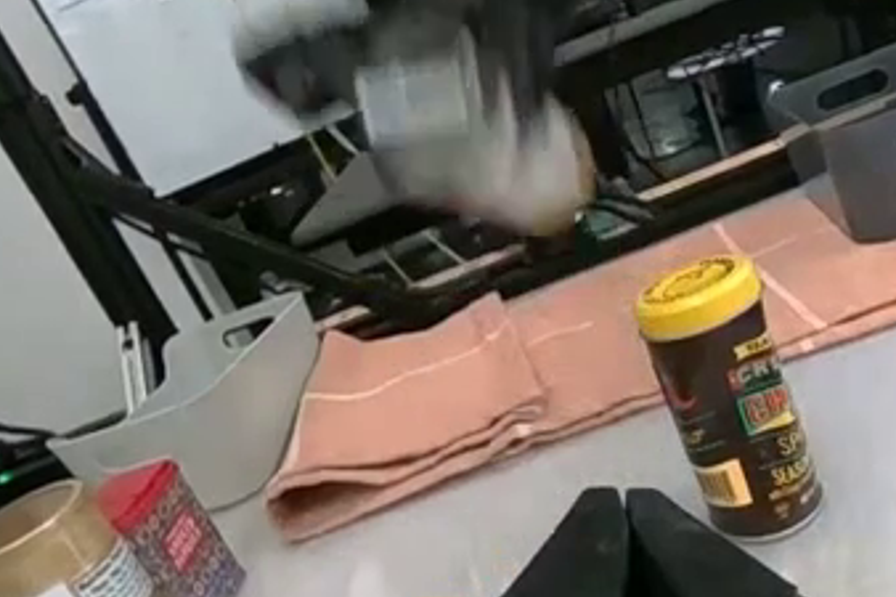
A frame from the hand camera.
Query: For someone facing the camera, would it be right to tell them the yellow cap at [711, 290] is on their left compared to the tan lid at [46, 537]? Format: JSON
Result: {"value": "yes"}
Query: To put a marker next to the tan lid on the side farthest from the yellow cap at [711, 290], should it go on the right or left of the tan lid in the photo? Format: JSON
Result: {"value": "left"}
